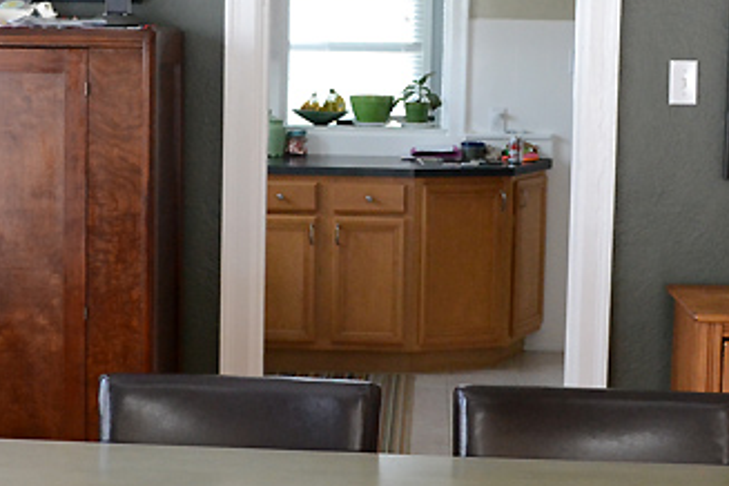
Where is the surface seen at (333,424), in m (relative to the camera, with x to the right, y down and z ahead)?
(-0.05, 0.32, 2.36)

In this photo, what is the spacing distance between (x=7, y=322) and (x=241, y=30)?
0.97 m

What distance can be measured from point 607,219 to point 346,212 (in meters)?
1.97

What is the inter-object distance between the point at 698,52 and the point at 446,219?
2.02 metres

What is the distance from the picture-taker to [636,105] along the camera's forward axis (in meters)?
3.53

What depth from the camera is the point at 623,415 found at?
7.57 feet

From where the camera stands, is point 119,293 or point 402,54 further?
point 402,54

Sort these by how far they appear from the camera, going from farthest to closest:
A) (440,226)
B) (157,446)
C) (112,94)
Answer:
(440,226)
(112,94)
(157,446)

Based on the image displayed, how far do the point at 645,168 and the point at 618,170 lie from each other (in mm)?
72

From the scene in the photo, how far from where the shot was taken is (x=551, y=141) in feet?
19.4

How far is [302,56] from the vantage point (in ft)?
20.4

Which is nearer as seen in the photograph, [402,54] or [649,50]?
[649,50]

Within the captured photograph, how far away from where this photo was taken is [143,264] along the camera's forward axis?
3.19 metres

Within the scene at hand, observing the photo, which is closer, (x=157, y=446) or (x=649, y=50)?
(x=157, y=446)

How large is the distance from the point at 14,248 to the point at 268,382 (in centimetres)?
108

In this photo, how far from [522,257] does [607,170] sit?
2165 millimetres

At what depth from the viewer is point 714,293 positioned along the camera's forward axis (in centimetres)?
345

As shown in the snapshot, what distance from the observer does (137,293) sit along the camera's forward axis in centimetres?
319

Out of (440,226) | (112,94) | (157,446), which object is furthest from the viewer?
(440,226)

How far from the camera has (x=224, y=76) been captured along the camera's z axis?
3565mm

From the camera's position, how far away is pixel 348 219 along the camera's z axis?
5.40m

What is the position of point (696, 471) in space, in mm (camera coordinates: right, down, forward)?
(542, 371, 2196)

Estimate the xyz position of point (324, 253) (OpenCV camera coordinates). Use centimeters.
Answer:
(-16, 4, 543)
